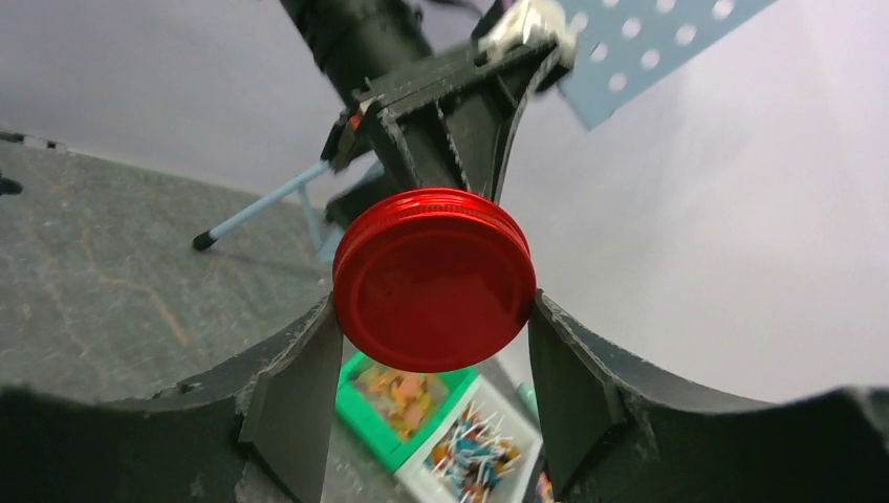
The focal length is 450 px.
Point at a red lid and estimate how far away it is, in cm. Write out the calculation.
Location: (433, 267)
Endpoints: (334, 283), (534, 276)
Apparent span = sqrt((534 - 334)**2 + (283 - 276)**2) = 200 px
True span ~ 5.9 cm
Depth = focal length * true span / apparent span = 450 * 5.9 / 200 = 13.3 cm
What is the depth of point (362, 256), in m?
0.126
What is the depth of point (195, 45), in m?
0.608
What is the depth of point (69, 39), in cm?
53.9
